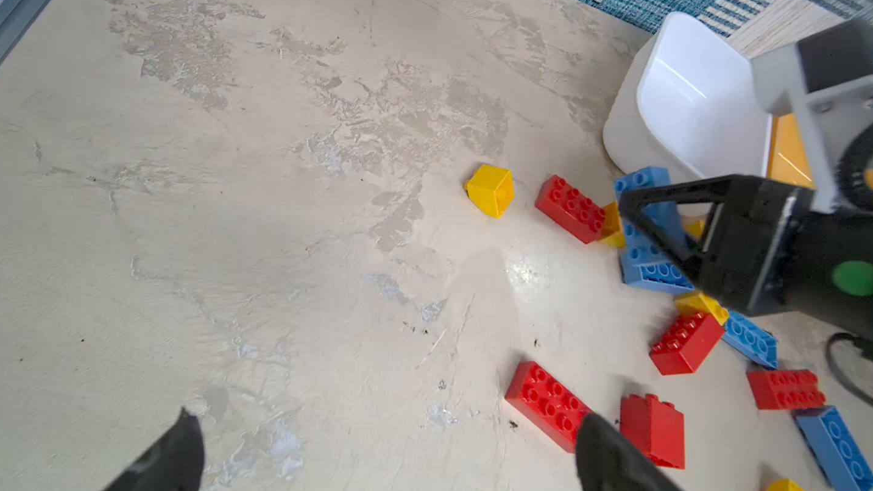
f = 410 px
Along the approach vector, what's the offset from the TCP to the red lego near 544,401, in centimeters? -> approximately 14.9 centimeters
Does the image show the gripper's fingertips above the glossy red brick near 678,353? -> no
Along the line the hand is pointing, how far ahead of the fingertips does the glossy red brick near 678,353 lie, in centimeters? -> approximately 19.5 centimeters
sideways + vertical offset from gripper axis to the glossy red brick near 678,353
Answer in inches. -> right by 10.0 inches, down by 7.2 inches
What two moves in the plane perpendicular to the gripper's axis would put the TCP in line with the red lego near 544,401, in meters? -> right by 0.120 meters, down by 0.180 meters
